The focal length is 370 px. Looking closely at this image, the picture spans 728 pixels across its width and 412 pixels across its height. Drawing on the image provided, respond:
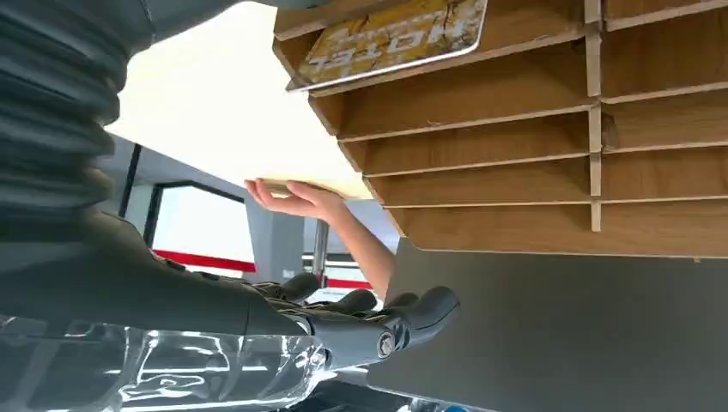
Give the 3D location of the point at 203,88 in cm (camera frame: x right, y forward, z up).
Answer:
(-14.0, 31.7, 10.4)

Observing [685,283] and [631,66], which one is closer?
[631,66]

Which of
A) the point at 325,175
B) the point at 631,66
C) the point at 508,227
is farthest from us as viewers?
the point at 325,175

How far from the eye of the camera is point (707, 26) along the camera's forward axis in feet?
0.37

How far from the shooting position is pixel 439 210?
0.700 feet

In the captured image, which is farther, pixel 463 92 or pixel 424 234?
pixel 424 234

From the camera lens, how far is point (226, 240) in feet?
12.53

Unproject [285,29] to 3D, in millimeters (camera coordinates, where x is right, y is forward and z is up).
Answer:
(-28, 130, 63)

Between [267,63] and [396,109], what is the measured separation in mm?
152

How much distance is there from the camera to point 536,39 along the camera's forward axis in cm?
11.1

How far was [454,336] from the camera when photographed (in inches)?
10.10

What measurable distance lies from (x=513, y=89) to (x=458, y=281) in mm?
174

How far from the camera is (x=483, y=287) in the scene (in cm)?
27.0

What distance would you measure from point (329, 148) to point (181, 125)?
16.4 cm

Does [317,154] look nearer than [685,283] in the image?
No

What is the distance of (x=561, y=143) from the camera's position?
14.5cm

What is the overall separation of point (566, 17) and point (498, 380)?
20.8 centimetres

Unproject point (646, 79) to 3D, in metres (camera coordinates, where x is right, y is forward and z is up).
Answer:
(0.089, 0.115, 0.041)

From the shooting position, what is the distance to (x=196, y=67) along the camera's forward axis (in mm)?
283

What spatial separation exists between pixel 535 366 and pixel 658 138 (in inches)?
6.32

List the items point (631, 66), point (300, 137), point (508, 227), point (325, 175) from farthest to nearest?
point (325, 175)
point (300, 137)
point (508, 227)
point (631, 66)

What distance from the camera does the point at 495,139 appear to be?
0.521 ft

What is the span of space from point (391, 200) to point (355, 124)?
51 mm
